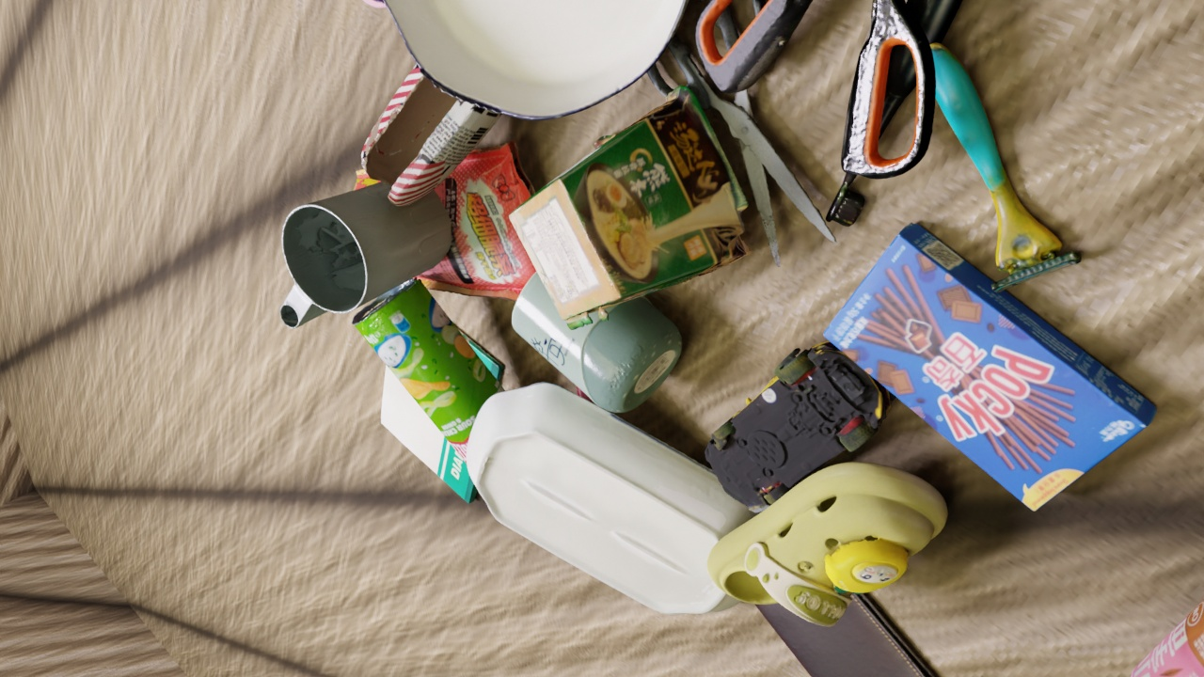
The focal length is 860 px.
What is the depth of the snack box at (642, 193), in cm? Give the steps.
Edges: (531, 264), (730, 165)
True span ≈ 14.1 cm
Span in the image = sqrt((730 - 531)^2 + (264 - 165)^2) = 222 px
Depth = focal length * true span / span in the image = 860 * 14.1 / 222 = 54.6 cm
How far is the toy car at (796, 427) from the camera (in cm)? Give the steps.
Edges: (858, 365), (731, 497)
True span ≈ 12.3 cm
Span in the image = sqrt((858 - 731)^2 + (497 - 365)^2) = 183 px
Depth = focal length * true span / span in the image = 860 * 12.3 / 183 = 57.8 cm
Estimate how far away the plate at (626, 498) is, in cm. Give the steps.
Edges: (467, 451), (736, 602)
True span ≈ 24.7 cm
Span in the image = sqrt((736 - 467)^2 + (602 - 451)^2) = 308 px
Depth = focal length * true span / span in the image = 860 * 24.7 / 308 = 69.0 cm
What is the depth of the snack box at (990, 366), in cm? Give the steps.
Edges: (864, 278), (1102, 461)
True span ≈ 16.8 cm
Span in the image = sqrt((1102 - 864)^2 + (461 - 278)^2) = 300 px
Depth = focal length * true span / span in the image = 860 * 16.8 / 300 = 48.2 cm
